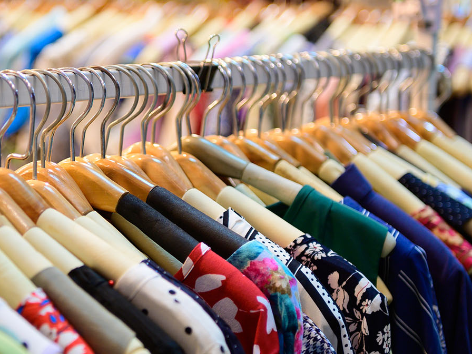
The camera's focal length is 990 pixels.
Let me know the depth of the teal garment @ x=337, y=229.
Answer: About 1.26 meters.
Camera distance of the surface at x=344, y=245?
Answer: 1.26 meters from the camera.
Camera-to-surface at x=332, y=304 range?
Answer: Estimated at 1.16 meters.
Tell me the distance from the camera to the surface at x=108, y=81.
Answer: It's about 1.25 meters away.
